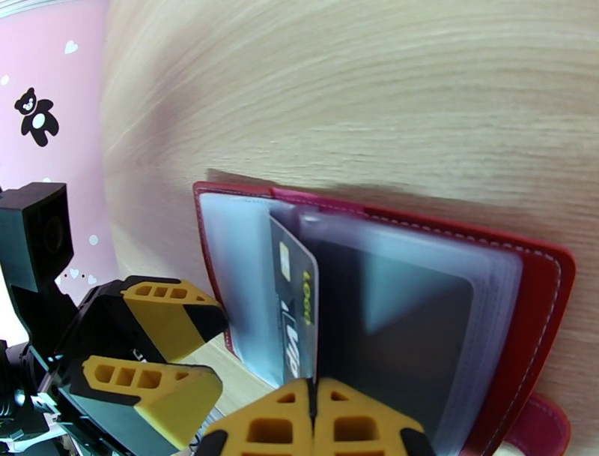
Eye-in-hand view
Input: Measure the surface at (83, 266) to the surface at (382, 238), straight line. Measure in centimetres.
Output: roughly 71.3 cm
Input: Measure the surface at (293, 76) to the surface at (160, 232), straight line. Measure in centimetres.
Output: roughly 19.8 cm
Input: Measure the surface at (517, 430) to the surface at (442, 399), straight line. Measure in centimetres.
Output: roughly 2.8 cm
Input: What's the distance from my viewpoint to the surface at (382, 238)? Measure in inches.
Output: Its depth is about 3.0 in.
